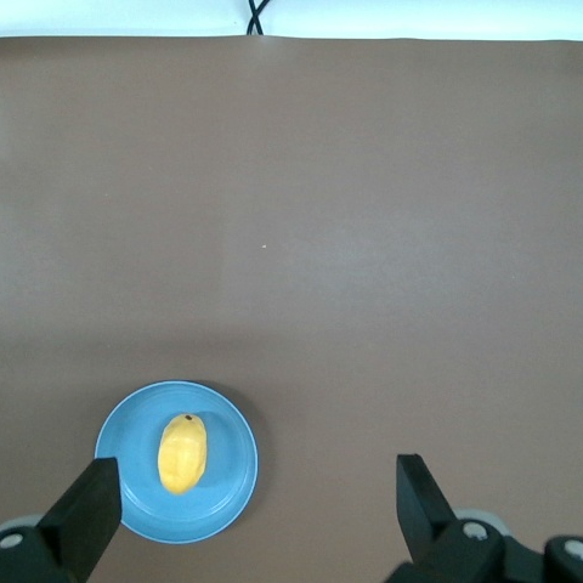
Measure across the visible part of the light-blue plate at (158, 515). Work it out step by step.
Actual size ~ 19.6 cm
Edge pixels: (151, 385), (210, 536)
Apparent size = sqrt((210 - 151)**2 + (536 - 385)**2) = 162 px
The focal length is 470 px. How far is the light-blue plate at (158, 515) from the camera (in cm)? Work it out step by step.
Depth = focal length * actual size / apparent size = 470 * 19.6 / 162 = 56.9 cm
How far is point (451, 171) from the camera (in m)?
0.587
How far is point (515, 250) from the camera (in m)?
0.586
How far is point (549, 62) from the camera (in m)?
0.587
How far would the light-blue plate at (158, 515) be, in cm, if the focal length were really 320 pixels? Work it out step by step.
Depth = focal length * actual size / apparent size = 320 * 19.6 / 162 = 38.7 cm
